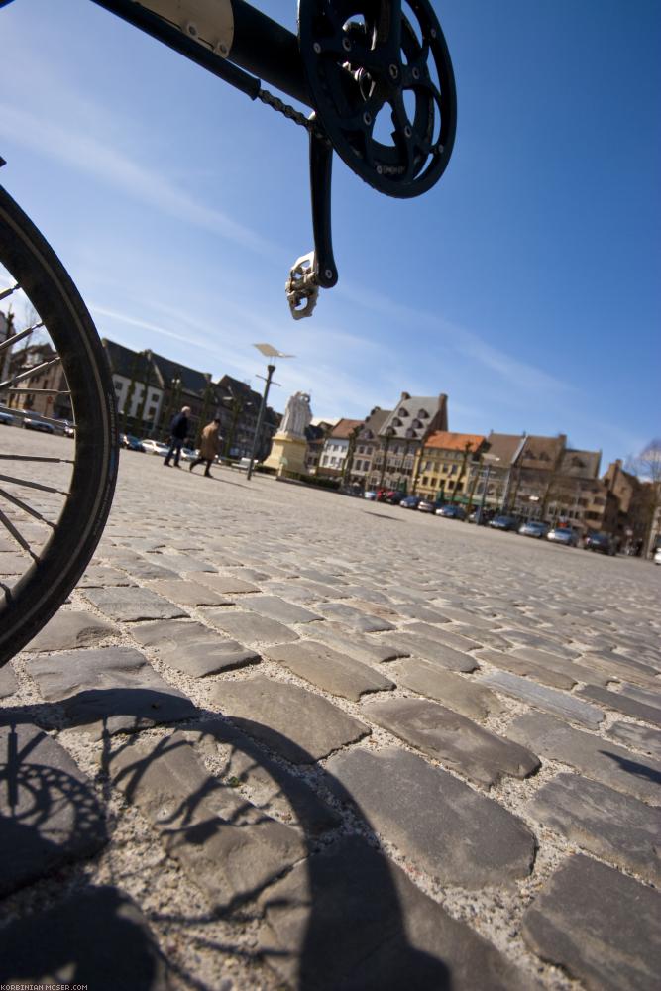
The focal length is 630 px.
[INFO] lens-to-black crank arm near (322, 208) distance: 64.2cm
